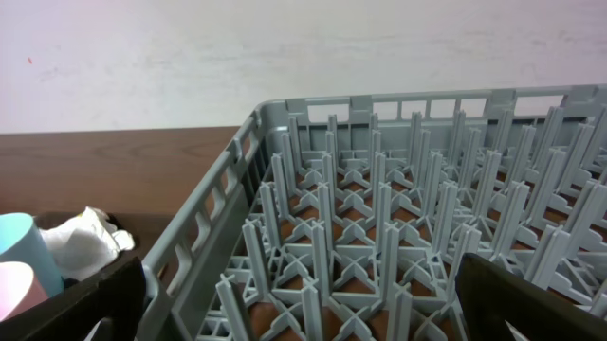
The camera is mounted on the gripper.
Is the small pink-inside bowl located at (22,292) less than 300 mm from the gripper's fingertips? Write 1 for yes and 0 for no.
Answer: 1
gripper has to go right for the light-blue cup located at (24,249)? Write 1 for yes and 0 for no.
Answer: 0
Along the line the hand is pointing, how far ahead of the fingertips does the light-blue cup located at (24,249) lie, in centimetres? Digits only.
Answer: 13.1
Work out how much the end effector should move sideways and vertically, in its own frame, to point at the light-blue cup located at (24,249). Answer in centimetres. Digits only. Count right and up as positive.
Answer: -23.3, -9.7
